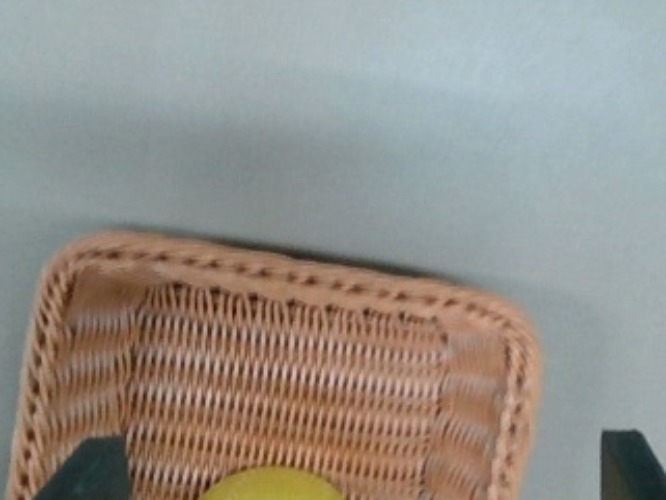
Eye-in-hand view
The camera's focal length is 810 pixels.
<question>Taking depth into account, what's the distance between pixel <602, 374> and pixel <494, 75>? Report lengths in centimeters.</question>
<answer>~18.0 centimeters</answer>
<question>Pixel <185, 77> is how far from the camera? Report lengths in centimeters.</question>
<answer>~43.3 centimeters</answer>
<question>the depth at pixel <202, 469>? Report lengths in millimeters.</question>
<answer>~474 millimeters</answer>
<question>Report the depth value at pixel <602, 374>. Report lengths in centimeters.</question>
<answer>~45.2 centimeters</answer>
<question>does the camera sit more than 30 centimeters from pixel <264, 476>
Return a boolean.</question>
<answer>true</answer>
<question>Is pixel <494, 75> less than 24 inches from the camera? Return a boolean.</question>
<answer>true</answer>
